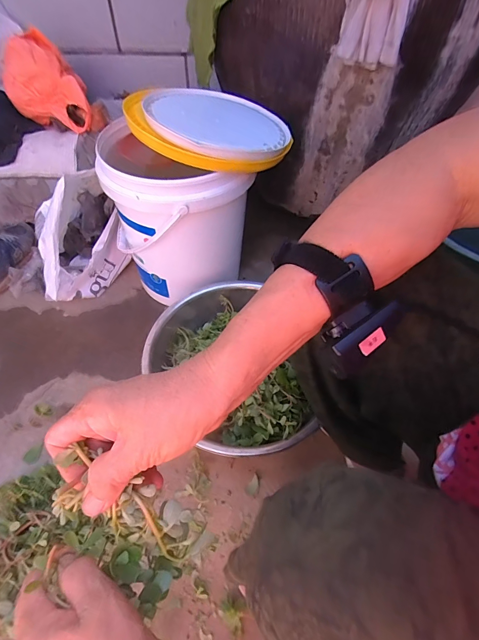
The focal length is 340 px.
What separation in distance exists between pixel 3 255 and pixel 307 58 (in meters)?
0.80

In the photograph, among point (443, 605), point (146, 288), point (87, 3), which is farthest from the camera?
point (87, 3)

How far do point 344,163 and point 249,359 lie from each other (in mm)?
747

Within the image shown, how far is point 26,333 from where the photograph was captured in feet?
2.52

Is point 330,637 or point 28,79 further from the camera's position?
point 28,79

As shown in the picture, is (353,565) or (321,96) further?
(321,96)

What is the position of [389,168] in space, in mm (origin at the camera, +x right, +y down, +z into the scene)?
(105, -105, 254)

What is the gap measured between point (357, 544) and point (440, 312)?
0.23 m

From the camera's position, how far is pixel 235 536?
550 mm

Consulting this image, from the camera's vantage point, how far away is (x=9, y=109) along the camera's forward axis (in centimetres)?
99.9

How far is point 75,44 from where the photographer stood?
3.822 feet

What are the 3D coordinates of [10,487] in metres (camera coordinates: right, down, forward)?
(-0.373, 0.274, 0.523)

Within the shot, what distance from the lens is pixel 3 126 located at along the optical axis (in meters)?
0.97

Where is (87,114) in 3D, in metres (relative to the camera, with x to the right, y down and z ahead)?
(-0.432, -0.576, 0.994)

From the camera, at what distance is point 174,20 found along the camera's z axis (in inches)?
42.96

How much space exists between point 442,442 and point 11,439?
70.6 centimetres

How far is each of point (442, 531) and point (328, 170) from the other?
835 millimetres

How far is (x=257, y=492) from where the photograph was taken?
588mm

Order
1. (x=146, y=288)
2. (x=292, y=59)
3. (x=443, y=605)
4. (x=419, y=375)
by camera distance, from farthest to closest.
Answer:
(x=146, y=288) → (x=292, y=59) → (x=419, y=375) → (x=443, y=605)

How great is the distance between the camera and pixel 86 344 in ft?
2.49

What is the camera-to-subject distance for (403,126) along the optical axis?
0.77 m

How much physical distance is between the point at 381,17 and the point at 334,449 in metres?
0.69

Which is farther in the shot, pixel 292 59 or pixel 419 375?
pixel 292 59
